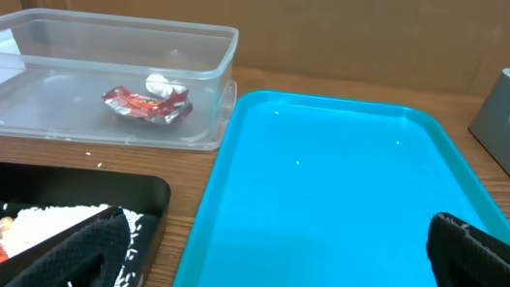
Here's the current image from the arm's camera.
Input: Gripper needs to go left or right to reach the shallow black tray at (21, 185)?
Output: Left, I think.
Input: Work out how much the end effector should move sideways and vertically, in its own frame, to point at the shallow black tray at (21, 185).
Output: In the gripper frame, pointing the fingers straight at the shallow black tray at (21, 185) calls for a shift of 0.231 m to the left and 0.109 m down.
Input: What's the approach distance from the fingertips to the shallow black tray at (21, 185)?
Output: The shallow black tray at (21, 185) is 0.151 m ahead.
